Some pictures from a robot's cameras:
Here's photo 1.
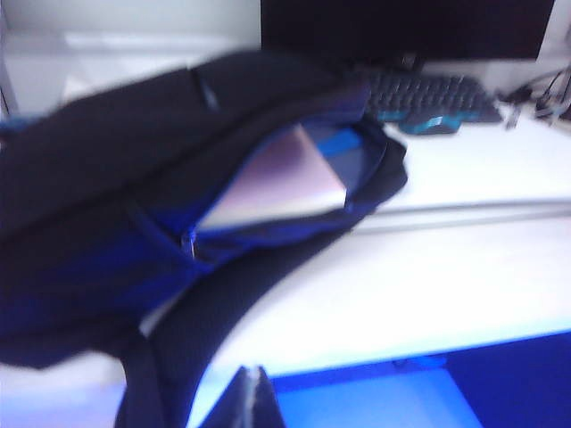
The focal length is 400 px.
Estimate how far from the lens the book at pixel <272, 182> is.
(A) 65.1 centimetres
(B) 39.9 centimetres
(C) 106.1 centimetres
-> (B) 39.9 centimetres
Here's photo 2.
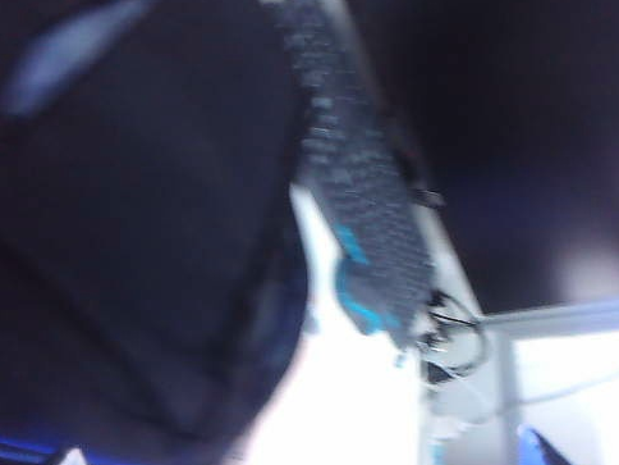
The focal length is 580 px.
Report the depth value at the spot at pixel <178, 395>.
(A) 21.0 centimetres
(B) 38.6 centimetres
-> (A) 21.0 centimetres
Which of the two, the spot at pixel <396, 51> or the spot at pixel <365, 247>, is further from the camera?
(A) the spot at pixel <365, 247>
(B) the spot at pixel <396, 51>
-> (A) the spot at pixel <365, 247>
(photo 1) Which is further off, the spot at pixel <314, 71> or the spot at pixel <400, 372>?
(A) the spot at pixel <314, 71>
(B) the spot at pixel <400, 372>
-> (B) the spot at pixel <400, 372>
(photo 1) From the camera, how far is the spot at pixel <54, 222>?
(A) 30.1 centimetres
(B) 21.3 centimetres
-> (A) 30.1 centimetres
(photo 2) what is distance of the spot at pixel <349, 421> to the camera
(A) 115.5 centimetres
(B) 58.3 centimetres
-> (B) 58.3 centimetres
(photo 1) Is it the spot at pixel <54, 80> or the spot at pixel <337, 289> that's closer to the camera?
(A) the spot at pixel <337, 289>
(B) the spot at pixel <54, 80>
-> (A) the spot at pixel <337, 289>
